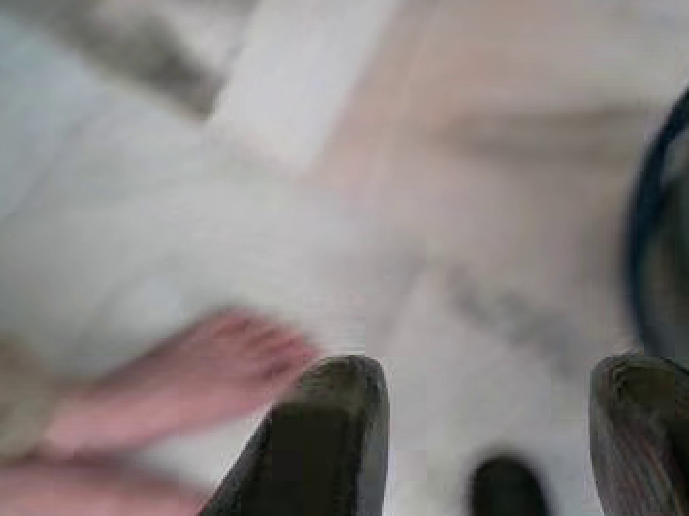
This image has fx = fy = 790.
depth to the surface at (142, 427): 25.2 inches.
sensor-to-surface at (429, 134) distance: 26.8 inches.
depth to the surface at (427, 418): 25.8 inches.
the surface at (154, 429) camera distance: 25.3 inches.
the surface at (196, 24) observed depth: 29.4 inches.
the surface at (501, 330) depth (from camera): 25.7 inches.
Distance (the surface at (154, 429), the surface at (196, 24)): 14.3 inches.
